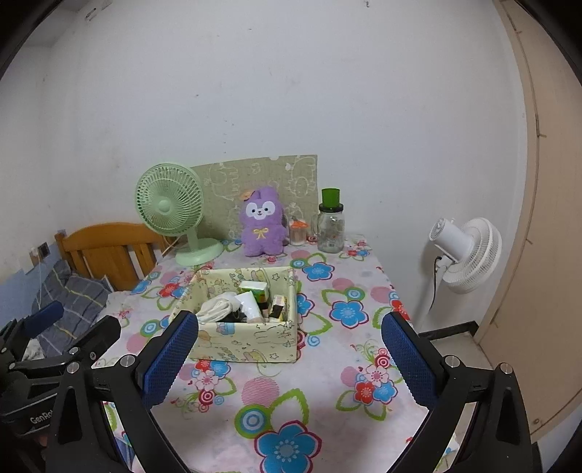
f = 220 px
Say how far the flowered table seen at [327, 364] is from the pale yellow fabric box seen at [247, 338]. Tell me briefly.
It's about 14 cm.
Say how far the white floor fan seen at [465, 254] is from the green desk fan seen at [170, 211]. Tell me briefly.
It's about 93 cm.
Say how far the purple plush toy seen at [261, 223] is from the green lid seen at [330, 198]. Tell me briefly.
It's about 22 cm.
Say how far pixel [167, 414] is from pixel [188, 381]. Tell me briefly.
It's about 7 cm.
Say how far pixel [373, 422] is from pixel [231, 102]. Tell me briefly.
It's about 87 cm.
